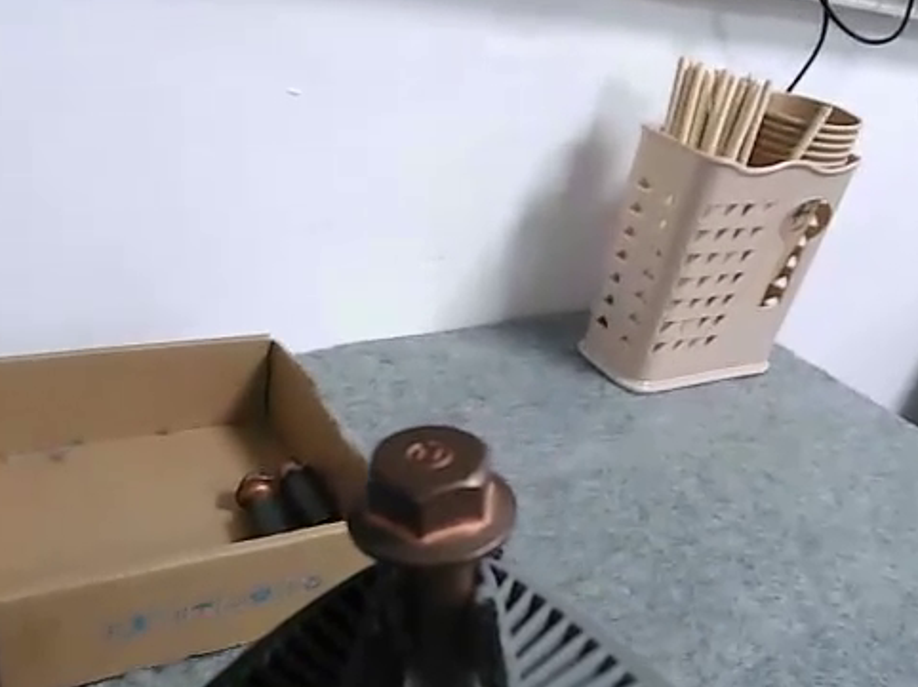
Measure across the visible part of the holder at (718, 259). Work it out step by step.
Actual size ≈ 15.4 cm
Edges: (680, 385), (744, 165)
Size in pixels = √((744 - 680)² + (385 - 165)²) = 229 px
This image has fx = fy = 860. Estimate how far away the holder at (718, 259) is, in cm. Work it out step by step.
Depth = focal length × actual size / size in pixels = 860 × 15.4 / 229 = 57.8 cm
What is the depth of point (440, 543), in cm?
10.7
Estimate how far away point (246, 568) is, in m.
0.31
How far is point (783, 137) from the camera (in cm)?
52.9
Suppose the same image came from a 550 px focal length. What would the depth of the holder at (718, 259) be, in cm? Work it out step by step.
Depth = focal length × actual size / size in pixels = 550 × 15.4 / 229 = 37.0 cm
